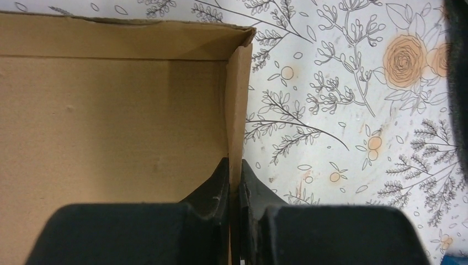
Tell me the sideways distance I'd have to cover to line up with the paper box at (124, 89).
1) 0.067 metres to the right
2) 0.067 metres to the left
2
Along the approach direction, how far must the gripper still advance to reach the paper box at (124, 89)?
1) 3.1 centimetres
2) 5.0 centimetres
1
